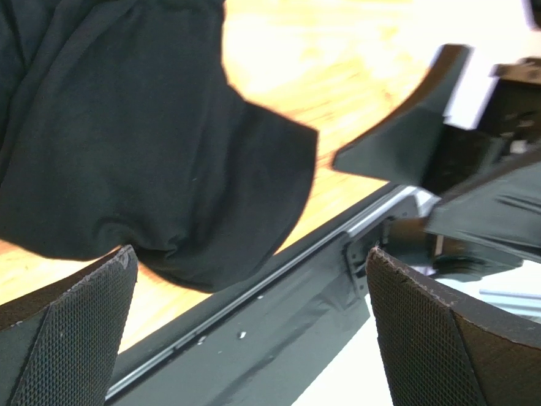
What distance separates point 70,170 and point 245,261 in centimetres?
14.6

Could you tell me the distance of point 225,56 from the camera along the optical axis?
0.355 metres

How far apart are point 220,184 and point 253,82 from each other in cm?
12.8

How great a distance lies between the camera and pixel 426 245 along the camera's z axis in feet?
1.537

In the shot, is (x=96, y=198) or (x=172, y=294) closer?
(x=96, y=198)

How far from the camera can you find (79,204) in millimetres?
209

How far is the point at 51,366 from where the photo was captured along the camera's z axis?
0.276 ft

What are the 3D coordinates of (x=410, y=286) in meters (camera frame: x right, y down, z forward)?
(0.038, 0.022, 0.109)

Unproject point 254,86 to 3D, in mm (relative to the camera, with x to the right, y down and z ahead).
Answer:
(-16, -111, 379)

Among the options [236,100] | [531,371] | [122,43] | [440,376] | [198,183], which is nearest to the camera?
[531,371]

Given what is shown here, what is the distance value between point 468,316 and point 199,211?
21.9 cm

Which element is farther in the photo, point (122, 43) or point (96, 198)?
point (122, 43)

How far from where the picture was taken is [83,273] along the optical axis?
110mm

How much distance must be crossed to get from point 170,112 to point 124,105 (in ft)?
0.120

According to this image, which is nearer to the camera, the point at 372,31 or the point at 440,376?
the point at 440,376

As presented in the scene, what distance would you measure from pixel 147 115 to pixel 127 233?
76mm

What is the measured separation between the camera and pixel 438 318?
9.2 centimetres

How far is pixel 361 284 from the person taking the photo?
18.81 inches

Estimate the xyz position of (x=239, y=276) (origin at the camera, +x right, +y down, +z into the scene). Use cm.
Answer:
(-2.5, 5.7, 30.6)

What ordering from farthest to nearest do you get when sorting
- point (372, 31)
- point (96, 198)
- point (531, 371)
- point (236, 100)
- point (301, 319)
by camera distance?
point (372, 31)
point (301, 319)
point (236, 100)
point (96, 198)
point (531, 371)

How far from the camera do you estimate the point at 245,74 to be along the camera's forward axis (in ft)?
1.220

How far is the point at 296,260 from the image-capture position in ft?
1.355

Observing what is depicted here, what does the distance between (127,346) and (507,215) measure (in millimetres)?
248
